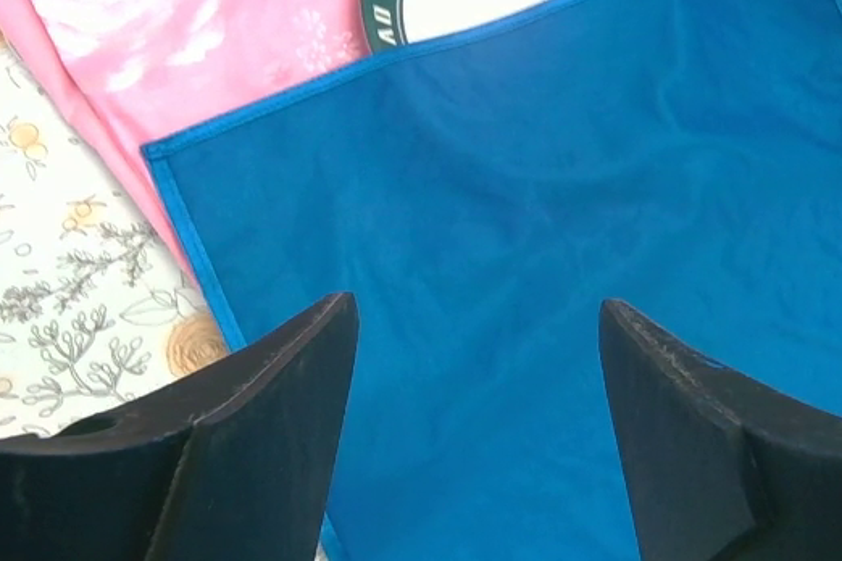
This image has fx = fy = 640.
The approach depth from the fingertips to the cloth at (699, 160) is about 21 centimetres.
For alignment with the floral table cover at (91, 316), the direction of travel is left.
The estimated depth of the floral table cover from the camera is 30 centimetres.
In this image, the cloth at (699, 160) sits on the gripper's right.
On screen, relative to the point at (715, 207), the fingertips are lower.
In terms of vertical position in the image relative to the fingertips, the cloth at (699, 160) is further up.
